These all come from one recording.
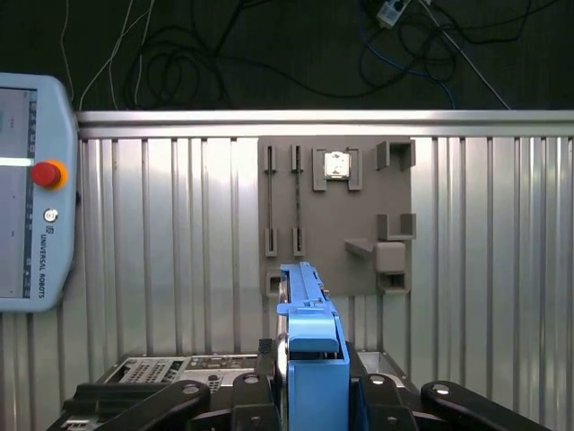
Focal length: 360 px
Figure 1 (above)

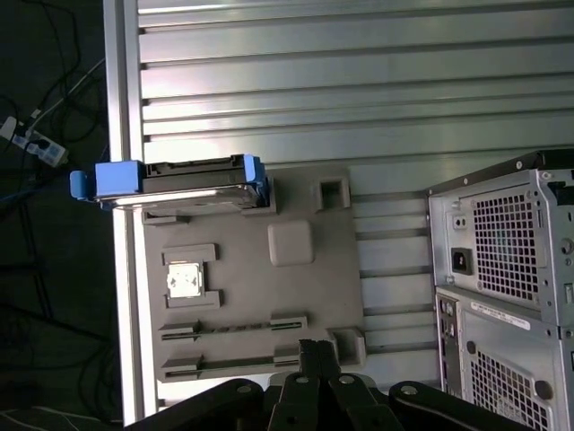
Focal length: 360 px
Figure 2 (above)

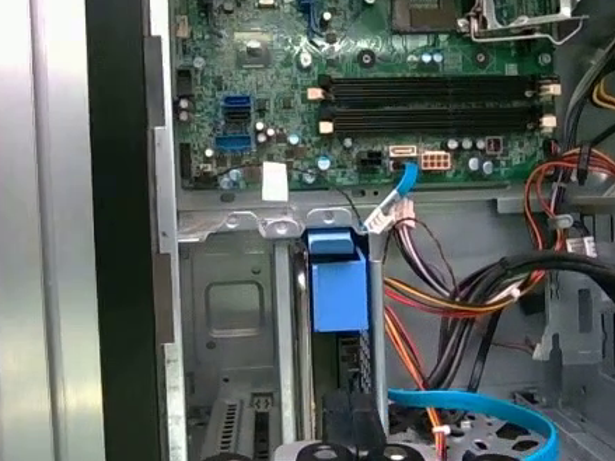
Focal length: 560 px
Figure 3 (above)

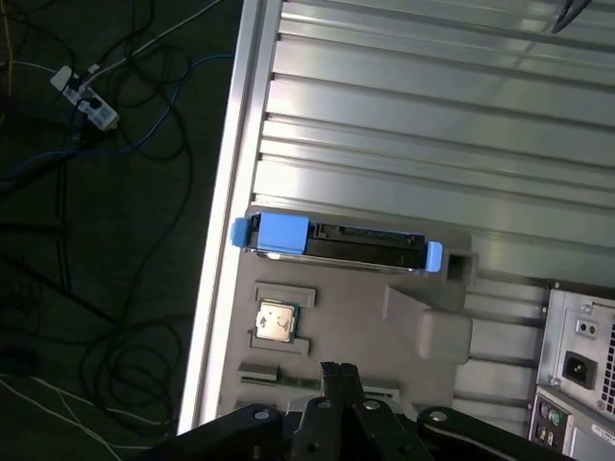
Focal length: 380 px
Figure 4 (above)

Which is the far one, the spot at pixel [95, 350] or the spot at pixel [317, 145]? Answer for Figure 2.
spot at pixel [95, 350]

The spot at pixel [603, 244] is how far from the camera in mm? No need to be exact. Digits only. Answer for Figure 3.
318

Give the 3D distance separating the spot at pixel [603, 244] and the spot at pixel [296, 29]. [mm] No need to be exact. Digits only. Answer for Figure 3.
227

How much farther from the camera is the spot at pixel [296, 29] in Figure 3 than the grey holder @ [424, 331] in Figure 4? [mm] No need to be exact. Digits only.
123

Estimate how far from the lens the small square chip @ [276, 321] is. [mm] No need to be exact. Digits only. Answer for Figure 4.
345

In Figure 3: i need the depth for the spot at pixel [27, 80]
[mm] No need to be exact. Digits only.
354

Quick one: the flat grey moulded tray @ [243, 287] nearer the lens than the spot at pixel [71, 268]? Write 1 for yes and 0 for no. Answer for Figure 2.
1

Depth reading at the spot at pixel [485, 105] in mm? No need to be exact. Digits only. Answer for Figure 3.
354

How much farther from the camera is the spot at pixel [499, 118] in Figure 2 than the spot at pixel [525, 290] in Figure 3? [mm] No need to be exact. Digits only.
49

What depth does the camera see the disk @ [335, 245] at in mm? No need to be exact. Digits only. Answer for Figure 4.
212

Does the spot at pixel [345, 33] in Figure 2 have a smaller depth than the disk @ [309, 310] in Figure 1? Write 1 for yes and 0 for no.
0

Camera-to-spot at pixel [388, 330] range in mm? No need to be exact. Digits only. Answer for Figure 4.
358

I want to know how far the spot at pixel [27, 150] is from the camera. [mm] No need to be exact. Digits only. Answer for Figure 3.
357

